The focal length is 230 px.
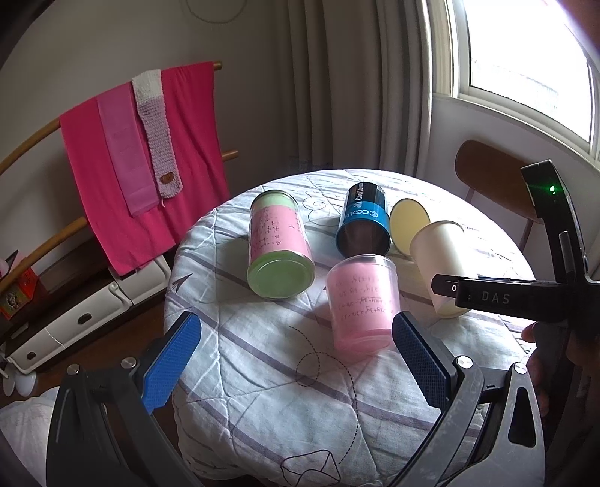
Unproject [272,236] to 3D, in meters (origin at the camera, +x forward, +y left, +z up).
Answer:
(0.220, 0.021, 0.010)

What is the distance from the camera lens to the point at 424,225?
23.8 cm

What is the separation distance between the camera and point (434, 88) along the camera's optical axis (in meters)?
0.626

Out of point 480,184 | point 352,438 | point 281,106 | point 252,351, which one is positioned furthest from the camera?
point 281,106

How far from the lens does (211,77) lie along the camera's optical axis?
0.768 m

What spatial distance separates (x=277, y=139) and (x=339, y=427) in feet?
4.969

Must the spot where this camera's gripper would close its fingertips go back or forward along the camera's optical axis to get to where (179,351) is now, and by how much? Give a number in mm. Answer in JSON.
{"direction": "back", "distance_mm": 44}

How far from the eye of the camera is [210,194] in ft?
3.340

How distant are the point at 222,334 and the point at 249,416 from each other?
0.280 ft

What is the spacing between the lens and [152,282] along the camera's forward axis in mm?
1011

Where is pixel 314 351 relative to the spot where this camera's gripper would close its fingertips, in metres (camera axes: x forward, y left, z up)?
(0.057, -0.018, -0.057)

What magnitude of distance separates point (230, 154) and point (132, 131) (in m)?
0.485

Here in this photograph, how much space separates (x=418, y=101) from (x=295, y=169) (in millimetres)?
910

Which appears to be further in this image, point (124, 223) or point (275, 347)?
point (124, 223)

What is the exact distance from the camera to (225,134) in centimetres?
117.3

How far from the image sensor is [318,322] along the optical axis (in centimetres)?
21.2

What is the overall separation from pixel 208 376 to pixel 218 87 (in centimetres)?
135.4

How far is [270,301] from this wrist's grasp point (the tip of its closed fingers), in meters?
0.111

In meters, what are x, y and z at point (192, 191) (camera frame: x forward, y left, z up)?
(0.948, 0.460, 0.251)

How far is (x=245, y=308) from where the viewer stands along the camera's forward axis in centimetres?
22.9

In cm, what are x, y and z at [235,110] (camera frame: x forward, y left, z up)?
(113.5, 34.3, 78.8)

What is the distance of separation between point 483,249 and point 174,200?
3.473 ft

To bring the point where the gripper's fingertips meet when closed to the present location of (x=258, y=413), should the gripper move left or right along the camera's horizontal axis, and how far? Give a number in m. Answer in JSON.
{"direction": "left", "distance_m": 0.028}

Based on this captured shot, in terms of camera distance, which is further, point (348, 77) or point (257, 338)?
point (348, 77)

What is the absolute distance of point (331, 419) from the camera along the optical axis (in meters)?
0.138

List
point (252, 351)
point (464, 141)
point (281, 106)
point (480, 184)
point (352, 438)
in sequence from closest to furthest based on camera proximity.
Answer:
1. point (352, 438)
2. point (252, 351)
3. point (480, 184)
4. point (464, 141)
5. point (281, 106)
